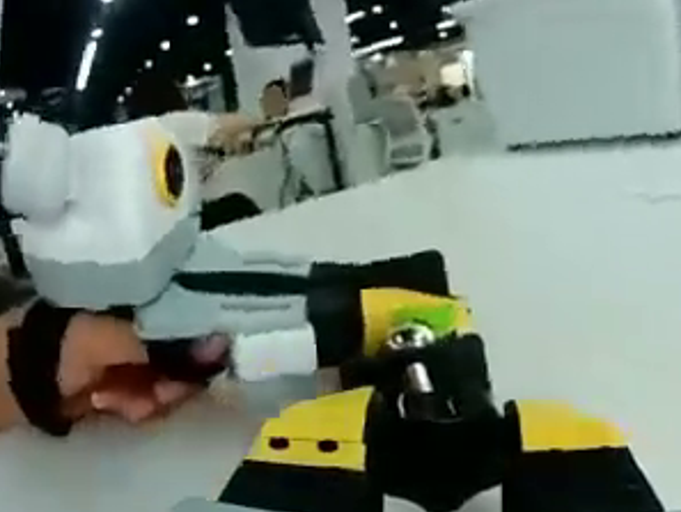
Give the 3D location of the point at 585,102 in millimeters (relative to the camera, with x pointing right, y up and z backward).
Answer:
(380, 234, -655)

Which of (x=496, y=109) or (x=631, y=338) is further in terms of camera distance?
(x=496, y=109)

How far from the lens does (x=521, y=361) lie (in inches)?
7.78

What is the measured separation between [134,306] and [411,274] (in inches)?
4.45

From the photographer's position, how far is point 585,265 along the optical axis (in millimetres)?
272

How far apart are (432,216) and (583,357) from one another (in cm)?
31.3

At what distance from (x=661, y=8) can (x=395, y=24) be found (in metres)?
4.420

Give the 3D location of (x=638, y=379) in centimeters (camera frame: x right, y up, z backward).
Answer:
(11.0, -5.3, -15.7)

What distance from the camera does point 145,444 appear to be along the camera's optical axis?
0.192 m

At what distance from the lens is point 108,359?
0.579 ft

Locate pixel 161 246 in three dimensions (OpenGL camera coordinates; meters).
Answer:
(-0.069, 0.001, -0.178)

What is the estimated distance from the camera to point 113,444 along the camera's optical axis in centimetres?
19.3

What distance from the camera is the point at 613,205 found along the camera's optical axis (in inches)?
14.37

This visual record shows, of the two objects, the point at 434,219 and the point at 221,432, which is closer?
the point at 221,432

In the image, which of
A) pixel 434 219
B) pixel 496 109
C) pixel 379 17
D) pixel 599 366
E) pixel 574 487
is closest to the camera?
pixel 574 487

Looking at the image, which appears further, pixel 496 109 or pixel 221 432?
pixel 496 109

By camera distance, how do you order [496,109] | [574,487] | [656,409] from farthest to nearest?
[496,109] → [656,409] → [574,487]

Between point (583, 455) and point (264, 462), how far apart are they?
0.059m

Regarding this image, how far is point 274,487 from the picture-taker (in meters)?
0.077

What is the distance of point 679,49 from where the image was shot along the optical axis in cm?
49.8

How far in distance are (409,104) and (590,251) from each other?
292.8 cm

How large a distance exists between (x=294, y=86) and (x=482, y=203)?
5.453 feet

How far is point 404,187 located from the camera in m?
0.677
